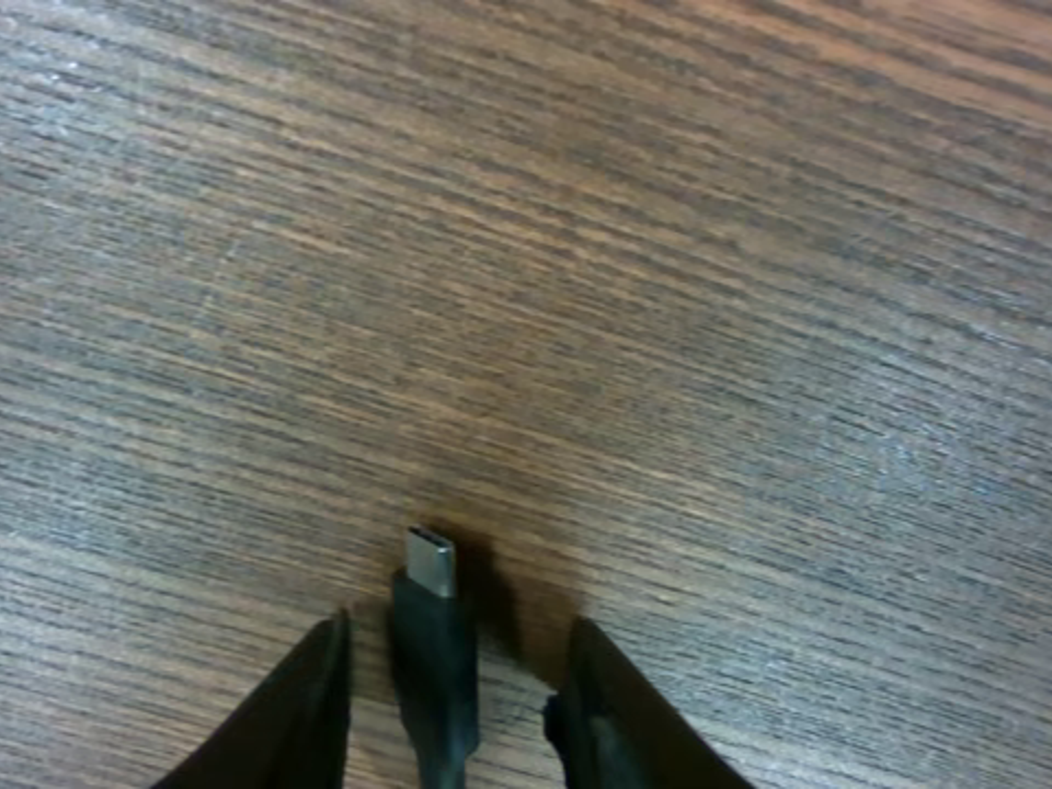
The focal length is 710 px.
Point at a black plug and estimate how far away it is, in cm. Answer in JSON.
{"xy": [428, 621], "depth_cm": 9.0}
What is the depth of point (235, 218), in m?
0.082
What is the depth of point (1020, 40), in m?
0.076
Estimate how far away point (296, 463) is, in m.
0.090
